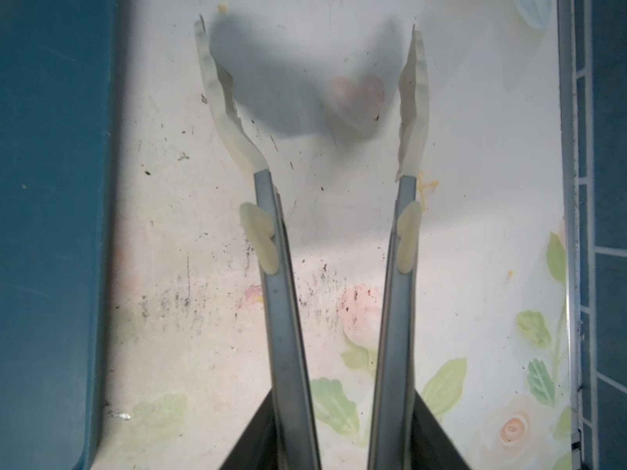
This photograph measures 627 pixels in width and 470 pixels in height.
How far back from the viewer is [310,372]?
17.6 cm

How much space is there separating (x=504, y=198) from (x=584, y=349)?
0.219 m

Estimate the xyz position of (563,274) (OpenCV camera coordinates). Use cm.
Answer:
(20.2, 2.9, 19.4)

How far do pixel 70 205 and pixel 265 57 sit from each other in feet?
0.414

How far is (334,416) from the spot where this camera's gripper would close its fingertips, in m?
0.109

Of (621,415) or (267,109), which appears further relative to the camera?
(621,415)

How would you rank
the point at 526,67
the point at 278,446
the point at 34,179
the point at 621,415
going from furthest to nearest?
the point at 621,415
the point at 526,67
the point at 34,179
the point at 278,446

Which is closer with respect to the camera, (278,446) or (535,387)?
(278,446)

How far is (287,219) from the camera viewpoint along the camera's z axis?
0.547 ft

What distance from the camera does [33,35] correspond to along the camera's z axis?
0.142 metres

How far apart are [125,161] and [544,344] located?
31.7cm

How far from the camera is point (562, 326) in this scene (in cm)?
19.8

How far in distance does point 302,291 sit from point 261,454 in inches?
4.12

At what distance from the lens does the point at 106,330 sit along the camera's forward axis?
160 mm

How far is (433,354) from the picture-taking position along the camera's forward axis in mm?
185

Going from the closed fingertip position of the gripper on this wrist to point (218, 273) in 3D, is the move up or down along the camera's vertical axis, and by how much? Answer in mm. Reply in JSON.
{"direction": "up", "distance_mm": 32}

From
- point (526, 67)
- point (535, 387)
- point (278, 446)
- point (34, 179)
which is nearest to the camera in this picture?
point (278, 446)

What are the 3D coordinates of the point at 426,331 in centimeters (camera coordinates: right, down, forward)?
(8.3, 6.6, 18.4)

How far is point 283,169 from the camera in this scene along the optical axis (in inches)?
6.48

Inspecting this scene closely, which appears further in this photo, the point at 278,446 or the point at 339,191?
the point at 339,191

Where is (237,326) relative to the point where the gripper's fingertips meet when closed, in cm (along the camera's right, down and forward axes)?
(-5.4, -0.1, 7.7)

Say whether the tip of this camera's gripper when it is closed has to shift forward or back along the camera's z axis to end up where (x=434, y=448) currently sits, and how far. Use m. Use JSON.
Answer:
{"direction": "back", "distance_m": 0.031}

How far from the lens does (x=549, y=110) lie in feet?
0.598

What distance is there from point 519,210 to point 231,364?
226 mm

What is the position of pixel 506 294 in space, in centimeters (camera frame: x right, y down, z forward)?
(14.9, 4.3, 18.9)

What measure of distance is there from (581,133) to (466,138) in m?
0.164

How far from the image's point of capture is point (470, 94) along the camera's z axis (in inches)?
6.87
